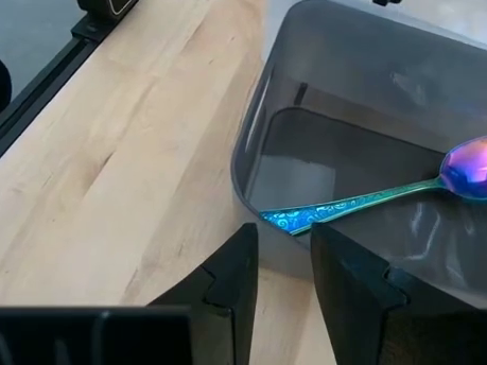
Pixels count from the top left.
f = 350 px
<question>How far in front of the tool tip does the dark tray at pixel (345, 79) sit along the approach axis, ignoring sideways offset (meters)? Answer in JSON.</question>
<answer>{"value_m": 0.144}</answer>
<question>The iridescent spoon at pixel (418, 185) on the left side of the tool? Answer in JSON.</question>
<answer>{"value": false}</answer>
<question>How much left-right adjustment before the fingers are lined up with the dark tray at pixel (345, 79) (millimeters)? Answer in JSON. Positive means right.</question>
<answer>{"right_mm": 49}</answer>
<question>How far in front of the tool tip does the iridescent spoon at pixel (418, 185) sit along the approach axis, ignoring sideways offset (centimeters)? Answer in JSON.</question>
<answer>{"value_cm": 11.3}</answer>
